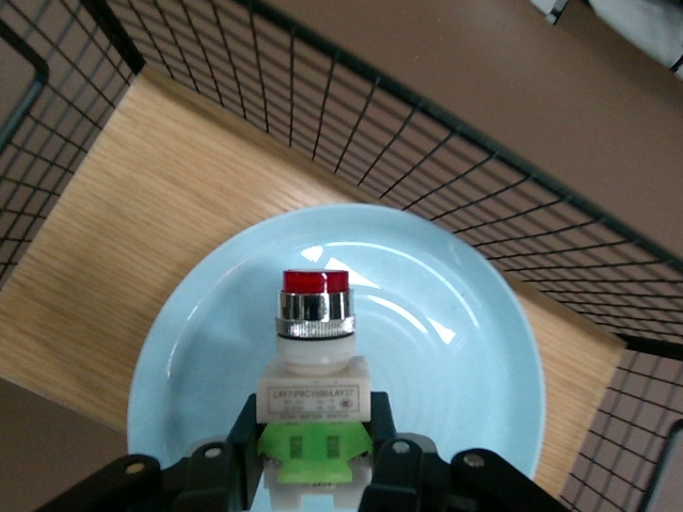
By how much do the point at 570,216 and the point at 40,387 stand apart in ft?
0.749

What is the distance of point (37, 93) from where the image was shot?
0.503ft

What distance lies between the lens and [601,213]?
124mm

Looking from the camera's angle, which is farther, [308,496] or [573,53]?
[573,53]

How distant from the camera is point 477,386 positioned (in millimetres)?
210

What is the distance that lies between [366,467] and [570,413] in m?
0.150

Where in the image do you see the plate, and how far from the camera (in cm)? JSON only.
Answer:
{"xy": [470, 353], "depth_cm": 21.0}

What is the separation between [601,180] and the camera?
397 millimetres

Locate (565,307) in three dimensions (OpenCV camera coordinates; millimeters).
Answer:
(122, 26, 227)

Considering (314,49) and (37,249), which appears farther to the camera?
(37,249)

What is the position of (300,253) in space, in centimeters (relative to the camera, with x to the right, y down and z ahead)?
(-2.1, -0.3, 19.4)

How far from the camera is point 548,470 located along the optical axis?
22.5 cm

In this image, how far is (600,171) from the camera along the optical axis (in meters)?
0.397

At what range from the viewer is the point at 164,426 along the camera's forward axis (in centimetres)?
17.5

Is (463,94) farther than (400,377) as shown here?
Yes

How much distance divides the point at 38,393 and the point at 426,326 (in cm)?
18.0

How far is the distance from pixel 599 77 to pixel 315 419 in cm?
43.7

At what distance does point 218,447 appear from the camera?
0.389 ft
